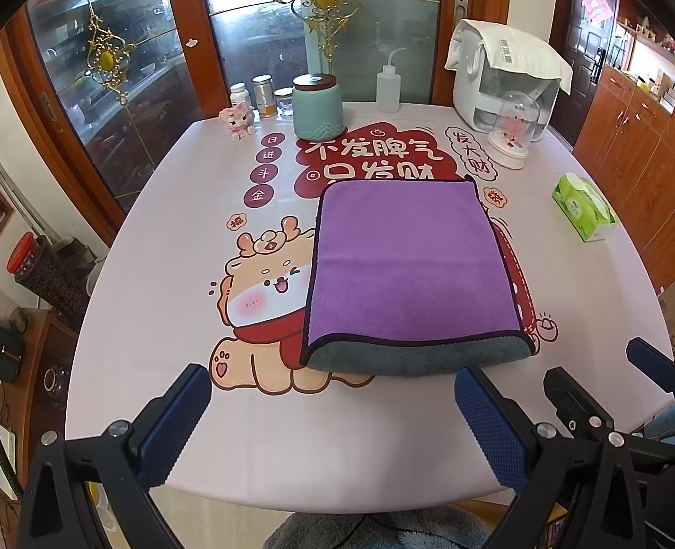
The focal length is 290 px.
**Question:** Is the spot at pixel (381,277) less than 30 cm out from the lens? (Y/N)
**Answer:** N

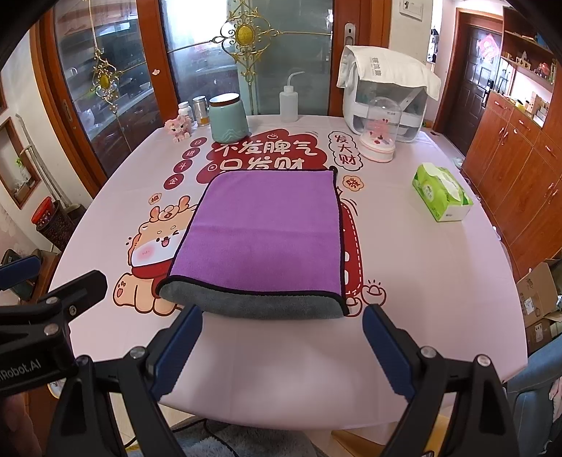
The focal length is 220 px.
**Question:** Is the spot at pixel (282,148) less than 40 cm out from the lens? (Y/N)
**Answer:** N

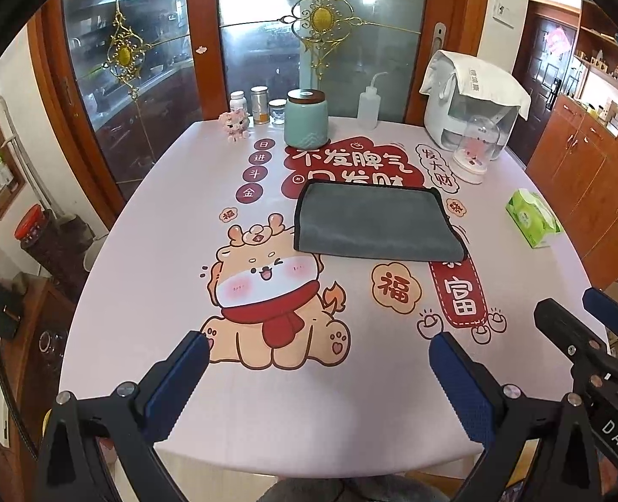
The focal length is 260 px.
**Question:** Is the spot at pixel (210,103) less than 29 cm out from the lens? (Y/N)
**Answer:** N

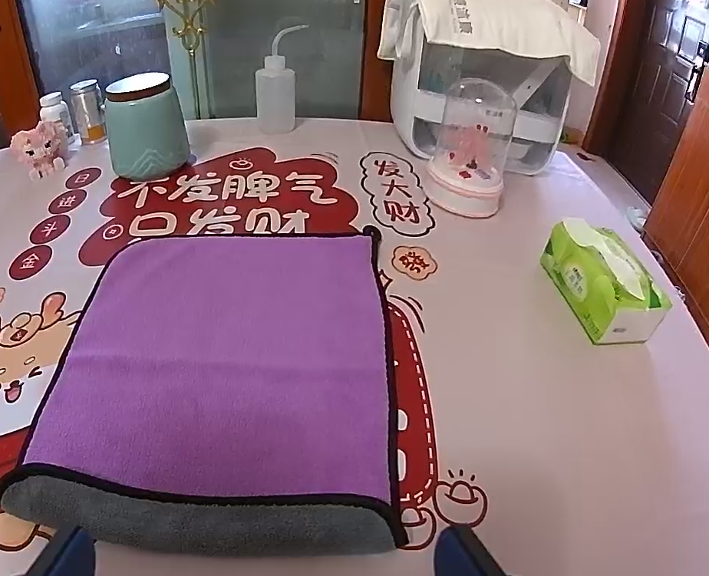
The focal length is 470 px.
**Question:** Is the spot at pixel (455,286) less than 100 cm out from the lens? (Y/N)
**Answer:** Y

